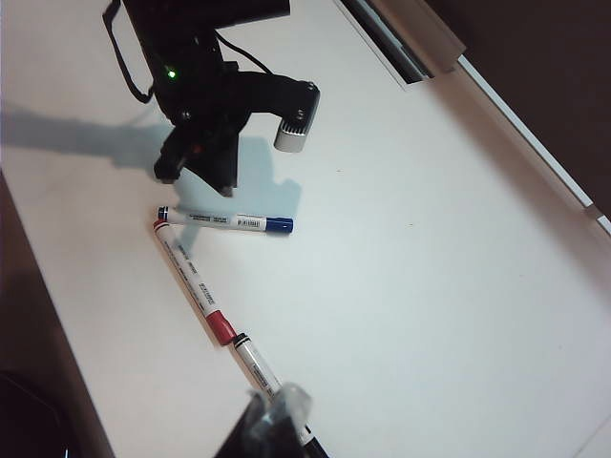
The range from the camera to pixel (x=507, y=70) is 0.685m.
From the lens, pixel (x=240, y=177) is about 0.518m away.
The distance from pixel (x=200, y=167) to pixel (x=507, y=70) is 0.538m.
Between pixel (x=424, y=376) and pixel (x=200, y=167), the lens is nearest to pixel (x=200, y=167).
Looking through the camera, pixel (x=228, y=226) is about 0.479m away.
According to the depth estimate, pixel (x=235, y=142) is 0.390m from the camera.
